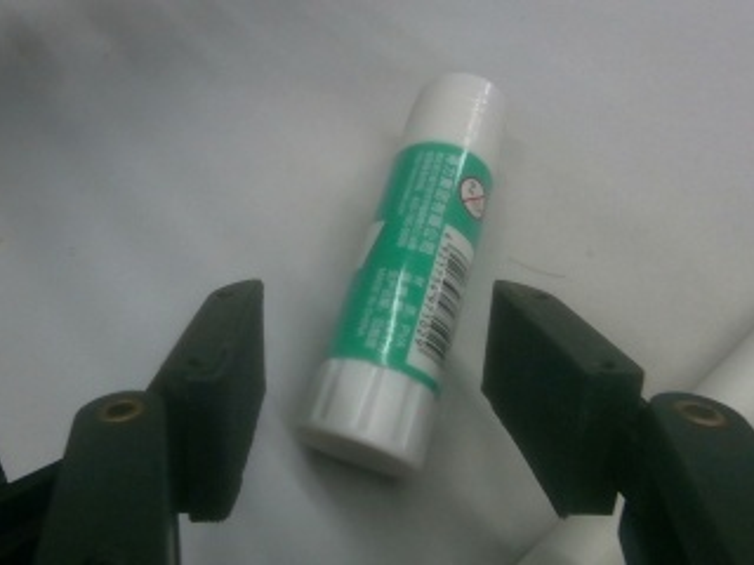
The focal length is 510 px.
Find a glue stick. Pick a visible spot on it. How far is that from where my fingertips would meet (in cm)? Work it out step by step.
Where the fingertips would meet: pixel (369, 312), depth ~ 11.2 cm
Glue stick: pixel (375, 387), depth ~ 9.4 cm
Ahead = object depth - fingertip depth = 9.4 - 11.2 = -1.8 cm
Right of the fingertips ~ 0.0 cm
Down from the fingertips ~ 1.3 cm
Straight-line distance = sqrt(ahead**2 + right**2 + down**2) = sqrt((-1.8)**2 + 0.0**2 + 1.3**2) = 2.2 cm
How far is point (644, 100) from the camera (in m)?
0.16
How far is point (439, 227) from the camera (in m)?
0.11
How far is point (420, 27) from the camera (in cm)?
17.8
